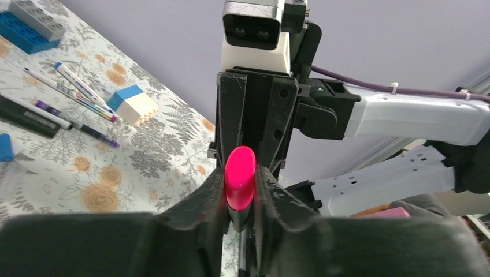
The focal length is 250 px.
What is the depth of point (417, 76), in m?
0.63
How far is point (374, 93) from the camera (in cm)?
31.2
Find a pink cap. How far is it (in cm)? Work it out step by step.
Location: (242, 161)
Endpoints: (240, 146), (240, 210)
Size in the image = 210 − 146 = 64 px
Actual size ≈ 3.4 cm
Depth = focal length × actual size ÷ size in the image = 250 × 3.4 ÷ 64 = 13.3 cm
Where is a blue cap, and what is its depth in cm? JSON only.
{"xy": [7, 156], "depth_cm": 26.0}
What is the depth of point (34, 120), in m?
0.30
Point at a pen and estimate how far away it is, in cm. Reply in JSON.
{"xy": [40, 104], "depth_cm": 32.6}
